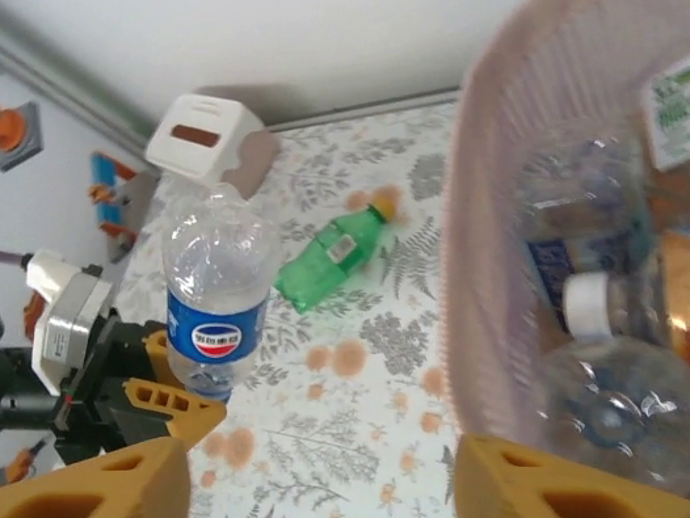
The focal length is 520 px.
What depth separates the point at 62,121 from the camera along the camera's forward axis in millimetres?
850

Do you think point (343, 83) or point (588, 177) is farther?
point (343, 83)

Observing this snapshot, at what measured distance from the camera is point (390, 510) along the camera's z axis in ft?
1.55

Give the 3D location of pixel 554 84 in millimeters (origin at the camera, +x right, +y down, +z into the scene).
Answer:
(103, -86, 261)

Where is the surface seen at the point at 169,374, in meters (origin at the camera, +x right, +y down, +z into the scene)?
(-0.120, 0.079, 0.346)

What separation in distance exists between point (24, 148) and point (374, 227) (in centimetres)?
60.3

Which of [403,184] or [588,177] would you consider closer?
[588,177]

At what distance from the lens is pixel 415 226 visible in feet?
1.92

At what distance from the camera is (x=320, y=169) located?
2.314 ft

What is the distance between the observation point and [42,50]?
2.637ft

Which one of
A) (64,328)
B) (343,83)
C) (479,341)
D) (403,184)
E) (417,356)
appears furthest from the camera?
(343,83)

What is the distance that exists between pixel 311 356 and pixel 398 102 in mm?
344

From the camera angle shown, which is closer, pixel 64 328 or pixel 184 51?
pixel 64 328

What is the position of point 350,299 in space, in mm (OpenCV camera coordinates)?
(6, 47, 593)

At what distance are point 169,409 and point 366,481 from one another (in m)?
0.26

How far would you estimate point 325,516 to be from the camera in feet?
1.66

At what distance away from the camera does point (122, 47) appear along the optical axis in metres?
0.77

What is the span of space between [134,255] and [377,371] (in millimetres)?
533

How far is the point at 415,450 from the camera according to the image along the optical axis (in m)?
0.48

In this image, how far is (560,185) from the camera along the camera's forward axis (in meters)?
0.23

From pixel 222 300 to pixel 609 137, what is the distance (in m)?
0.19

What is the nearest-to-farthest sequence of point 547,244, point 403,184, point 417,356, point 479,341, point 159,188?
point 479,341 → point 547,244 → point 417,356 → point 403,184 → point 159,188

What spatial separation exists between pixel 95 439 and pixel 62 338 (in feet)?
0.27
